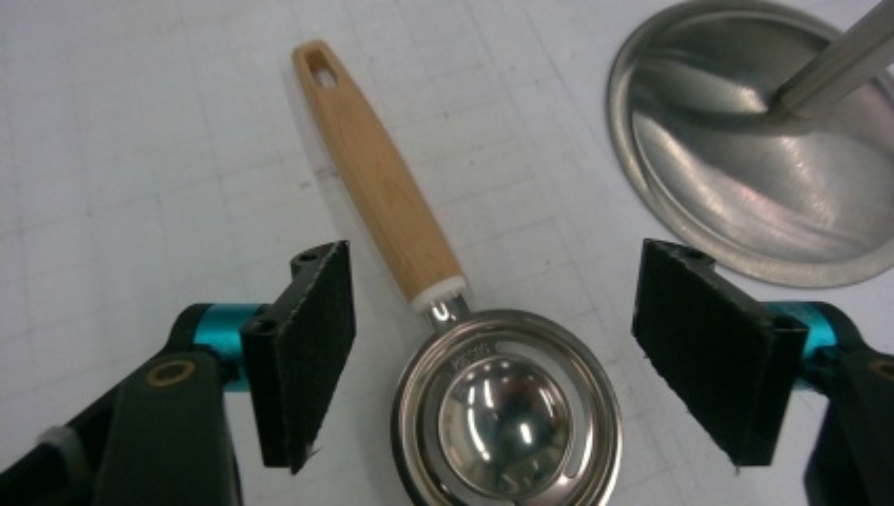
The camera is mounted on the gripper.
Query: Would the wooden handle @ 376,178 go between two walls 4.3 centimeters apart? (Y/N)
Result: Y
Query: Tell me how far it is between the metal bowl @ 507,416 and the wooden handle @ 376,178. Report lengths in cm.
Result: 9.2 centimeters
